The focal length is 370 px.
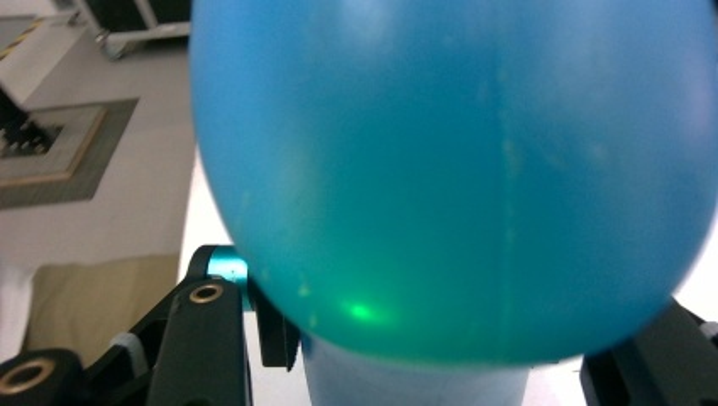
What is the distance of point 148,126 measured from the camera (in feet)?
4.33

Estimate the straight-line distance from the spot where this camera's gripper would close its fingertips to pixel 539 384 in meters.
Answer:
0.15

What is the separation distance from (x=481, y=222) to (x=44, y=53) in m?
2.35

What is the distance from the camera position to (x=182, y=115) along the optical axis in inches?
53.22

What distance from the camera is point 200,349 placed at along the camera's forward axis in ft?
0.19

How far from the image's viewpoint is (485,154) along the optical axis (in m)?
0.05

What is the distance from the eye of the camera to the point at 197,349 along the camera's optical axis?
5.7cm

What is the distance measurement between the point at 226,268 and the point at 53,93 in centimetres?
190.2

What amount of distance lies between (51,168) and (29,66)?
873 mm

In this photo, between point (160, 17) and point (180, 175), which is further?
point (160, 17)

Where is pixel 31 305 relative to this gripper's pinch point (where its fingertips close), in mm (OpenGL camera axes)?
(-325, -93, -242)

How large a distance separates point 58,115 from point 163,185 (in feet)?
1.94

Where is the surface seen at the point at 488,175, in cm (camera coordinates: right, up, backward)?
(1.7, 0.4, -4.8)

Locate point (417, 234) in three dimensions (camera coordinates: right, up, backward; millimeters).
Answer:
(8, -4, -50)

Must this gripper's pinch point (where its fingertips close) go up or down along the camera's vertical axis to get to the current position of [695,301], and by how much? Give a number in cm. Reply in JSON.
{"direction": "down", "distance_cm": 5.4}

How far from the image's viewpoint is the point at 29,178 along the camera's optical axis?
1130 millimetres

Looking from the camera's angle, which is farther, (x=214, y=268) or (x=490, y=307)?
(x=214, y=268)

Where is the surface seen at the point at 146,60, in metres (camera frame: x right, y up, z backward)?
(-0.955, 0.642, -1.646)

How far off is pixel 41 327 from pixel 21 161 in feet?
3.78

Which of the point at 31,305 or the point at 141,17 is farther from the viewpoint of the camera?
the point at 141,17

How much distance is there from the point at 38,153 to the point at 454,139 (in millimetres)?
1562

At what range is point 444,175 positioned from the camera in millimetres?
48

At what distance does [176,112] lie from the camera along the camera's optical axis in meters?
1.37

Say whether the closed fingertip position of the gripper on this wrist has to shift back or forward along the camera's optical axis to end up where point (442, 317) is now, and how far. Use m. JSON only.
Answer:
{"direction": "back", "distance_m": 0.060}

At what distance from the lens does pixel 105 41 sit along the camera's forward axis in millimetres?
1586

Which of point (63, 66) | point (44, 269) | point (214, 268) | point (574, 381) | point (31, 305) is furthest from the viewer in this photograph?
point (63, 66)

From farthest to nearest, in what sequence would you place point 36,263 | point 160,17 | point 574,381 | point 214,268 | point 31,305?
point 160,17
point 36,263
point 31,305
point 574,381
point 214,268
